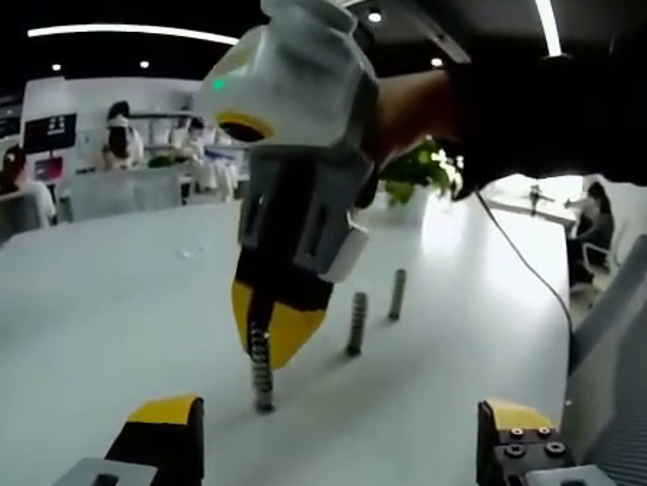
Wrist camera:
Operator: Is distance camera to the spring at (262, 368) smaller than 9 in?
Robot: Yes
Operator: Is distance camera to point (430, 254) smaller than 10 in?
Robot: No
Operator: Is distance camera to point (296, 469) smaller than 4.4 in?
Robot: No
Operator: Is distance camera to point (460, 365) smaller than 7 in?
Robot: No
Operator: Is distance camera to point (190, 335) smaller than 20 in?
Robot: Yes
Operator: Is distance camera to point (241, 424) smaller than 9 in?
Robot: Yes
